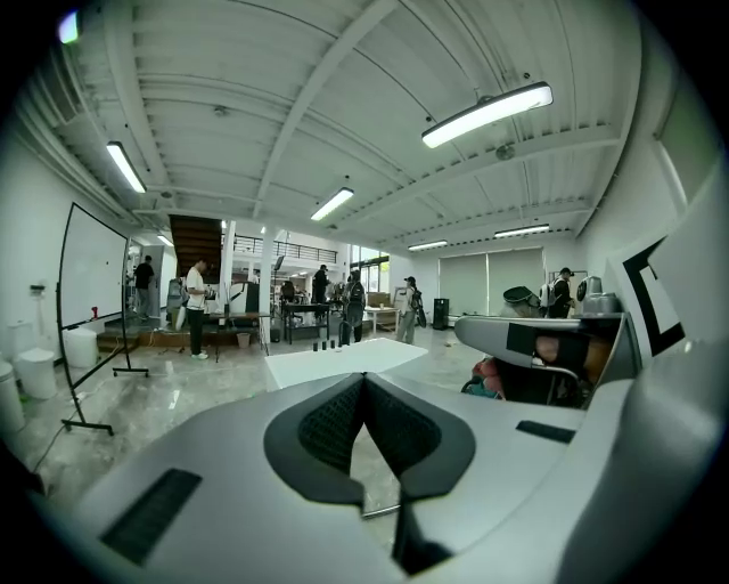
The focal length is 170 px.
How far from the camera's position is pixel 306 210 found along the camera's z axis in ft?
11.738

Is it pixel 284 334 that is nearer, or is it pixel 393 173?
pixel 393 173

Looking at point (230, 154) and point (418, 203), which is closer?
point (230, 154)

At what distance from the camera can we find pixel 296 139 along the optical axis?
65.63 inches

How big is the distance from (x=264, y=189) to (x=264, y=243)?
151.1 centimetres

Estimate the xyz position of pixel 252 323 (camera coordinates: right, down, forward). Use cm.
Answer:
(-271.2, 82.8, 371.7)

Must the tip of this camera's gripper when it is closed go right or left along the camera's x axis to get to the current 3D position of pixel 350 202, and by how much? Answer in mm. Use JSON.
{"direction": "left", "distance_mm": 300}

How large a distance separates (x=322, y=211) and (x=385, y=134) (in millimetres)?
1732

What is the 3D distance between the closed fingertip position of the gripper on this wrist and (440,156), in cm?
280.3

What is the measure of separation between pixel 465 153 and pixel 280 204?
11.291 feet

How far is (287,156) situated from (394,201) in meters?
1.887

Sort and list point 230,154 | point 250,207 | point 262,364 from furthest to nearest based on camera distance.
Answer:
point 250,207 > point 262,364 > point 230,154

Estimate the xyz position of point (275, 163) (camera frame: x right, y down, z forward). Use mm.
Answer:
(-1172, -1647, 1825)

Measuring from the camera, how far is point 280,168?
2.166m

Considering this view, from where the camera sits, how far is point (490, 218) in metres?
3.363

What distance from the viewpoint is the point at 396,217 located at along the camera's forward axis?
3.949 metres

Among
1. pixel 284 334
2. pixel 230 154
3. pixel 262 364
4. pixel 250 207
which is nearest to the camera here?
pixel 230 154

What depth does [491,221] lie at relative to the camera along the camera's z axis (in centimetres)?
335.0

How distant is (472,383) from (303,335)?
378.4 cm

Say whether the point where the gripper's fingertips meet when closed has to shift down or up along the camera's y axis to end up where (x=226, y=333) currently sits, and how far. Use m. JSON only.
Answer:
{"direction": "down", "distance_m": 0.891}

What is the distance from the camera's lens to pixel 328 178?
2532mm

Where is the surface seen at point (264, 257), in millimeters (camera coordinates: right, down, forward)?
(-2298, -738, 3636)

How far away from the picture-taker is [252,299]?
3780 millimetres

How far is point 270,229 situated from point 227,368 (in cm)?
308.1

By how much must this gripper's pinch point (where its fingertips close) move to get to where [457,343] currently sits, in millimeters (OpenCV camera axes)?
(2332, 1329, 3842)

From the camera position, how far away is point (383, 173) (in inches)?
94.78

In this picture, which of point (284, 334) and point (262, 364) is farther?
point (284, 334)
